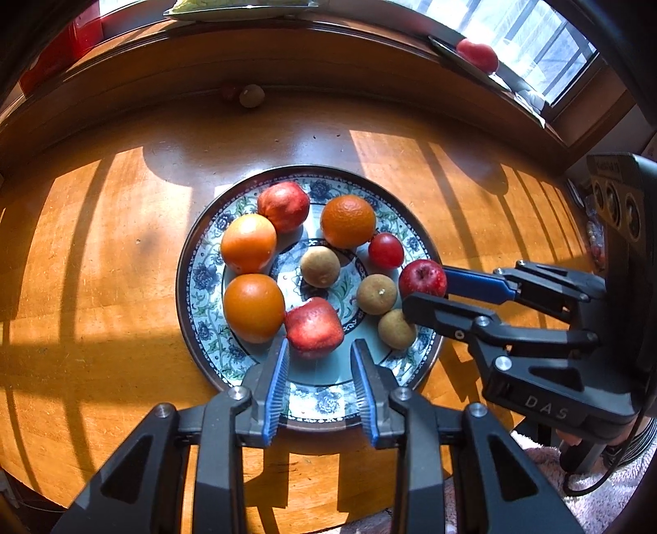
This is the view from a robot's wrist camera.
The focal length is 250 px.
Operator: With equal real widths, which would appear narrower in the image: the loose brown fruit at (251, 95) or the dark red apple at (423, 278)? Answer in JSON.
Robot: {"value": "the loose brown fruit"}
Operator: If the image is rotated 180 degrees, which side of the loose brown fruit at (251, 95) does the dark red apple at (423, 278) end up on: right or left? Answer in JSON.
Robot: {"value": "left"}
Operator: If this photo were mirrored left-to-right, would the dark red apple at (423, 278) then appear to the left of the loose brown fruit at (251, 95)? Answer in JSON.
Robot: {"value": "yes"}
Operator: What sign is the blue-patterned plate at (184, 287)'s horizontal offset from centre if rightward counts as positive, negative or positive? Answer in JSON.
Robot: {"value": "negative"}
